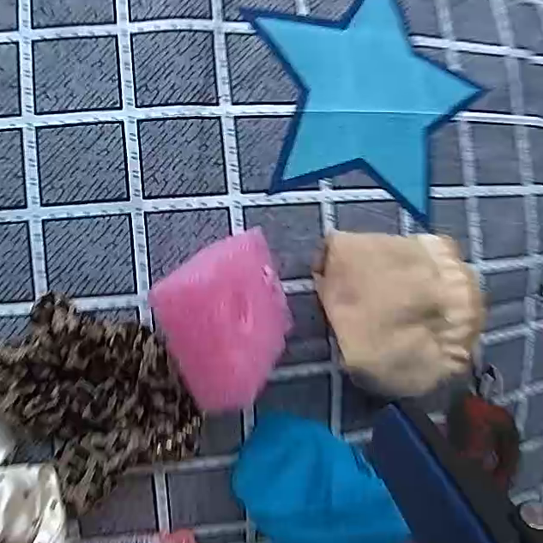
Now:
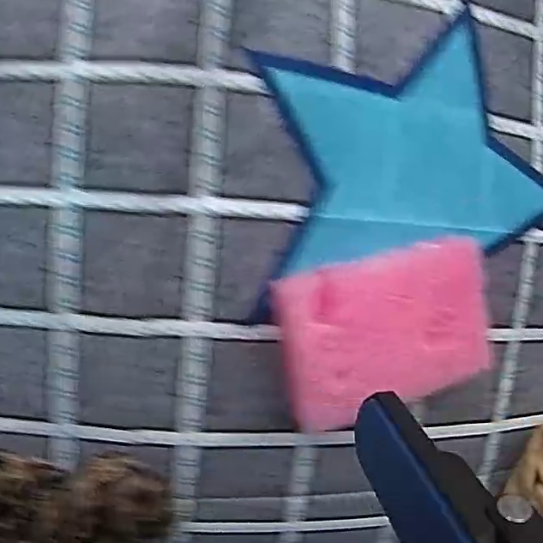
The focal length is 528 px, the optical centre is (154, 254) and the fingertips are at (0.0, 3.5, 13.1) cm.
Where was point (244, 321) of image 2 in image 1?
[267, 190]
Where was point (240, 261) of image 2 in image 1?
[256, 147]
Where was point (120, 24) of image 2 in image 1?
out of view
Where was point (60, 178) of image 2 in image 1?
[121, 101]
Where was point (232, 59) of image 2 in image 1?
[230, 13]
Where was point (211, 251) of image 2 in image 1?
[236, 142]
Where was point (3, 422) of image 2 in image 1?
[93, 301]
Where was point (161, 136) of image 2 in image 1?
[190, 66]
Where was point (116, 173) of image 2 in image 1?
[161, 93]
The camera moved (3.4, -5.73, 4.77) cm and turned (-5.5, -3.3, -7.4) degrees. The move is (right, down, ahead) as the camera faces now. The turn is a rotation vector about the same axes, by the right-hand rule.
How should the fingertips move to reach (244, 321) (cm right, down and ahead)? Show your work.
In image 1: (267, 190)
Lens distortion: small
Without the rotation = (267, 190) rotated by (5.5, 3.3, 7.4) degrees = (312, 154)
Disparity in y = 154 - 321 = -167 px
Pixels from centre = 154 - 254 = -100 px
Depth = (focal length × move down - pixels from centre × move ahead) / disparity = (528 × (-5.73) - (-100) × 4.77) / (-167) = (-3025.44 - (-477)) / (-167) = -2548.44 / (-167) = 15.3 cm
Right of the camera = (x - centre x) × depth / focal length = (244 - 154) × 15.3 / 528 = 2.6 cm
Down from the camera = (y - centre y) × depth / focal length = (321 - 254) × 15.3 / 528 = 1.9 cm
Offset = (right, down, depth) - fingertips = (2.6, 1.9, 15.3) - (0.0, 3.5, 13.1) = (2.6, -1.6, 2.2) cm
Between the fingers? no
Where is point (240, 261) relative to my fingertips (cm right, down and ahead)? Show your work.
In image 1: (256, 147)
Lens distortion: small
Without the rotation = (256, 147) rotated by (5.5, 3.3, 7.4) degrees = (308, 108)
Disparity in y = 108 - 261 = -153 px
Pixels from centre = 108 - 254 = -146 px
Depth = (focal length × move down - pixels from centre × move ahead) / disparity = (528 × (-5.73) - (-146) × 4.77) / (-153) = (-3025.44 - (-696.42)) / (-153) = -2329.02 / (-153) = 15.2 cm
Right of the camera = (x - centre x) × depth / focal length = (240 - 154) × 15.2 / 528 = 2.5 cm
Down from the camera = (y - centre y) × depth / focal length = (261 - 254) × 15.2 / 528 = 0.2 cm
Offset = (right, down, depth) - fingertips = (2.5, 0.2, 15.2) - (0.0, 3.5, 13.1) = (2.5, -3.3, 2.1) cm
Between the fingers? no
